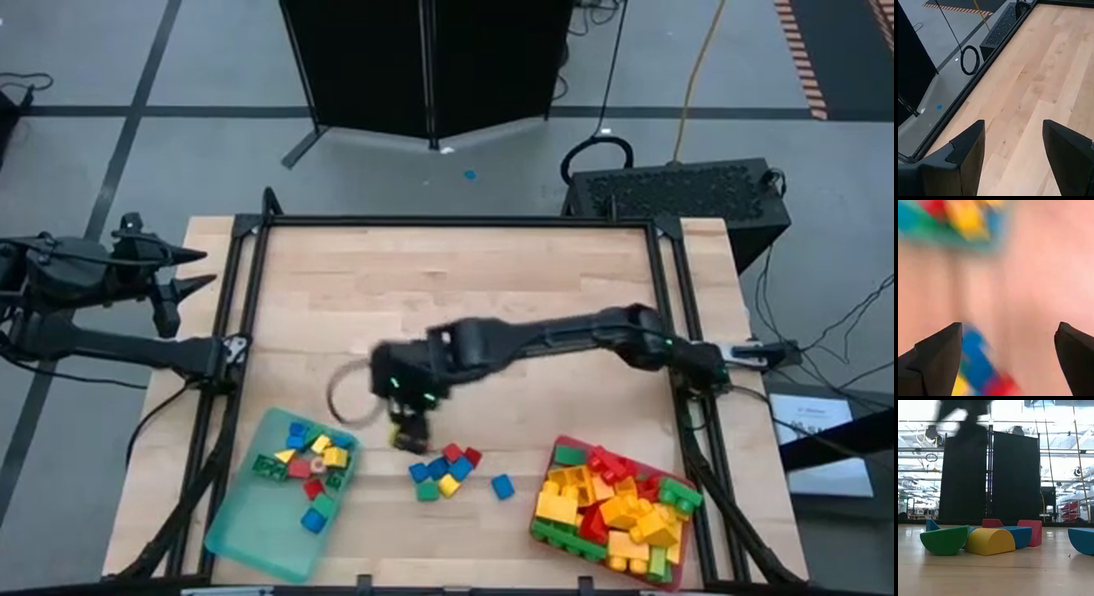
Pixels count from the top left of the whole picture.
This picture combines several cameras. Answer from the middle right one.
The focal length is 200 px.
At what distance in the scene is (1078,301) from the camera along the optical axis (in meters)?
0.24

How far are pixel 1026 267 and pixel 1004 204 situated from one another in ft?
0.30

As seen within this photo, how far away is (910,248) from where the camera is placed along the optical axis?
300 mm

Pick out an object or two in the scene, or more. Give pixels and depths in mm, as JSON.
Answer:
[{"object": "loose blocks", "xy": [977, 375], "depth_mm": 258}]

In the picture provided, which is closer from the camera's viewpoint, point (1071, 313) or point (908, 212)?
point (1071, 313)

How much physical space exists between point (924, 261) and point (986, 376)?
0.18m

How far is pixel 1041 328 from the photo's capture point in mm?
251

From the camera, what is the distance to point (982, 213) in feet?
0.88

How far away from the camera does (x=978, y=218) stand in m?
0.27

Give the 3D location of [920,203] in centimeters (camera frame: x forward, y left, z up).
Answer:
(30.0, 11.4, 14.2)

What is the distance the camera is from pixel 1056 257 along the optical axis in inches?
9.99

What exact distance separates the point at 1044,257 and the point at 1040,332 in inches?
3.64

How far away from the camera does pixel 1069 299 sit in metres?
0.25

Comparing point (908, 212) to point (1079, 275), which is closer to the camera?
point (1079, 275)

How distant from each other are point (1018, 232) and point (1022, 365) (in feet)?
0.55

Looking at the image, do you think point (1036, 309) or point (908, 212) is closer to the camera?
point (1036, 309)

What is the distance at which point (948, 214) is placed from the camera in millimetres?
286

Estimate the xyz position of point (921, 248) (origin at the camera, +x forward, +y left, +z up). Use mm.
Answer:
(296, 110, 73)
